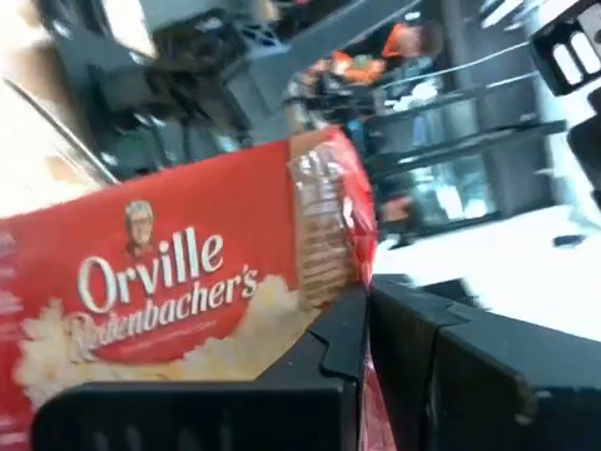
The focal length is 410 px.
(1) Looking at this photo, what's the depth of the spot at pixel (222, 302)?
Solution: About 11.7 cm
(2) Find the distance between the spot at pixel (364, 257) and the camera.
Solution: About 11.0 cm
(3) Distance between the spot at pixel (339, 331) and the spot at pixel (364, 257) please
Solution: About 4.0 cm
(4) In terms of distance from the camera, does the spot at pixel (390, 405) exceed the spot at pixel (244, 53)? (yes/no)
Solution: No
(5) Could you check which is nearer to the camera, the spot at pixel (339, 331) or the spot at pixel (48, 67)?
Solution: The spot at pixel (339, 331)
